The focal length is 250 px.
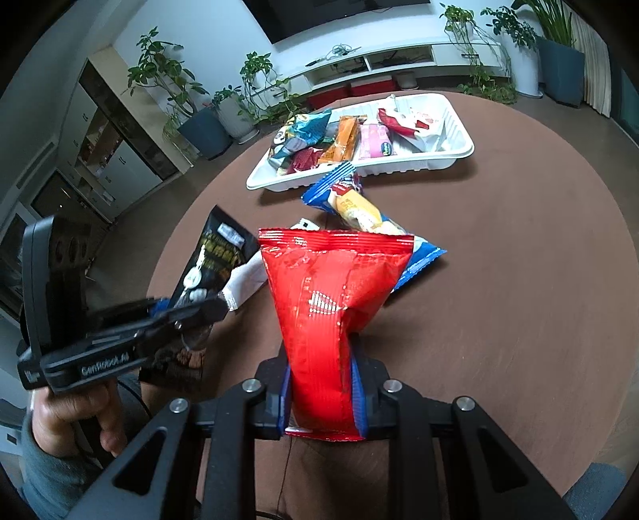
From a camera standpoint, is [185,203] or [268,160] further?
[185,203]

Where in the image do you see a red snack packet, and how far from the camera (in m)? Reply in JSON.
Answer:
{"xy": [331, 296], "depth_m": 0.095}

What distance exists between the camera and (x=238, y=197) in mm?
369

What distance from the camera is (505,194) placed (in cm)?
17.3

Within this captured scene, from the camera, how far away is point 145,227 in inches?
89.36

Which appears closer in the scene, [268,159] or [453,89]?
[268,159]

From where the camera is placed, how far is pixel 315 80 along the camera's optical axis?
5.139 feet

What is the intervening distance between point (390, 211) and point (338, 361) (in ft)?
0.56

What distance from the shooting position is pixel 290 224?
0.882 ft

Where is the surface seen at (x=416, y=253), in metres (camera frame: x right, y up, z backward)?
(0.070, 0.018, -0.167)

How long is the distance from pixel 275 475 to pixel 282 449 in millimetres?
23

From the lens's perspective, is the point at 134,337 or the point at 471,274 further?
the point at 471,274

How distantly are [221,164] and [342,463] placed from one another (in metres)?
2.48

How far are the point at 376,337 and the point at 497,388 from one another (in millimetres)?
91

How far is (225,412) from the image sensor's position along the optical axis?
0.202ft

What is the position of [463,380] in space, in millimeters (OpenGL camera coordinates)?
(87, -62, -121)

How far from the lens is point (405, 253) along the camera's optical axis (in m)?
0.10

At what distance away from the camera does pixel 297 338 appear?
9.3 cm
